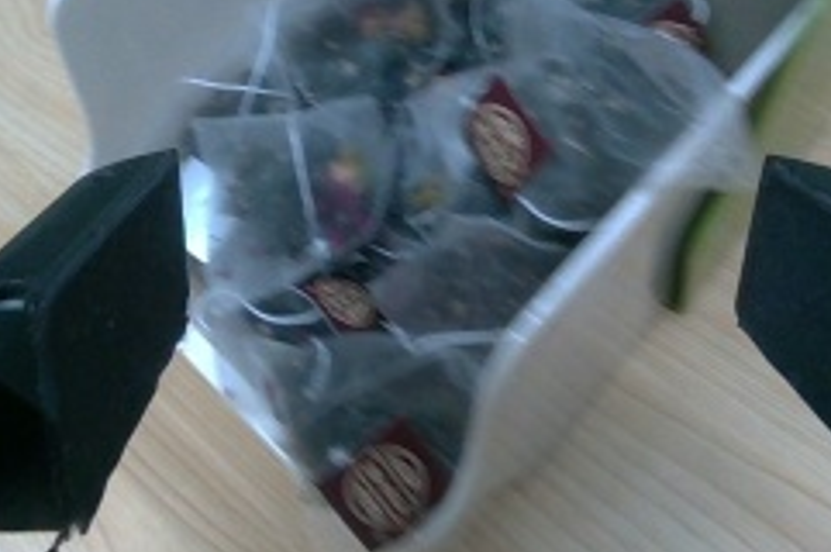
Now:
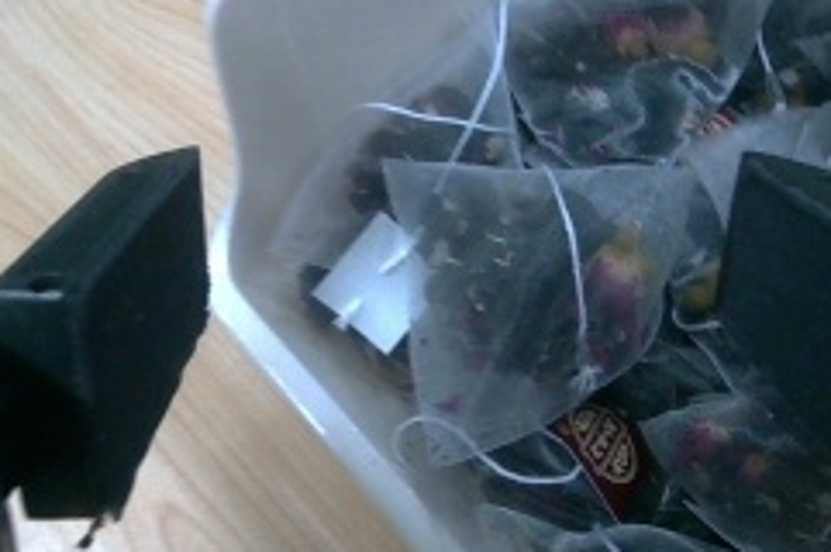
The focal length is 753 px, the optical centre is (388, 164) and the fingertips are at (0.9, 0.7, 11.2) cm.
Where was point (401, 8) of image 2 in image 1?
[208, 12]
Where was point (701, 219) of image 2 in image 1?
[415, 142]
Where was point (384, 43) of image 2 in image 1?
[198, 38]
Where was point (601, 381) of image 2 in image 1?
[333, 251]
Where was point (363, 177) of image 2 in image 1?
[184, 134]
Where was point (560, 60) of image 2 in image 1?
[320, 42]
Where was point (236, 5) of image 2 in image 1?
[71, 10]
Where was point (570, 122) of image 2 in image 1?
[329, 85]
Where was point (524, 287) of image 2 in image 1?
[280, 193]
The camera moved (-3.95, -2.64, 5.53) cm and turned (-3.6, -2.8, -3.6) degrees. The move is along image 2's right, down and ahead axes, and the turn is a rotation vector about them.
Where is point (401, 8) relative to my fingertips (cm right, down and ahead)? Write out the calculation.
In image 1: (208, 12)
Lens distortion: small
Without the rotation = (208, 12) rotated by (3.6, 2.8, 3.6) degrees = (255, -46)
Shift in x = 255 - 401 = -146 px
Pixels from centre = 255 - 388 = -133 px
Depth = (focal length × move right - pixels from centre × move ahead) / shift = (753 × (-3.95) - (-133) × 5.53) / (-146) = (-2974.35 - (-735.49)) / (-146) = -2238.86 / (-146) = 15.3 cm
Right of the camera = (x - centre x) × depth / focal length = (401 - 388) × 15.3 / 753 = 0.3 cm
Down from the camera = (y - centre y) × depth / focal length = (8 - 164) × 15.3 / 753 = -3.2 cm
Offset = (right, down, depth) - fingertips = (0.3, -3.2, 15.3) - (0.9, 0.7, 11.2) = (-0.6, -3.9, 4.1) cm
Would closing now pinch that exact spot? no
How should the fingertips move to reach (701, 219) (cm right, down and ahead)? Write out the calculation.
In image 1: (415, 142)
Lens distortion: small
Without the rotation = (415, 142) rotated by (3.6, 2.8, 3.6) degrees = (455, 97)
Shift in x = 455 - 701 = -246 px
Pixels from centre = 455 - 388 = 67 px
Depth = (focal length × move right - pixels from centre × move ahead) / shift = (753 × (-3.95) - 67 × 5.53) / (-246) = (-2974.35 - 370.51) / (-246) = -3344.86 / (-246) = 13.6 cm
Right of the camera = (x - centre x) × depth / focal length = (701 - 388) × 13.6 / 753 = 5.7 cm
Down from the camera = (y - centre y) × depth / focal length = (219 - 164) × 13.6 / 753 = 1.0 cm
Offset = (right, down, depth) - fingertips = (5.7, 1.0, 13.6) - (0.9, 0.7, 11.2) = (4.8, 0.3, 2.4) cm
Would closing now pinch that exact spot? no
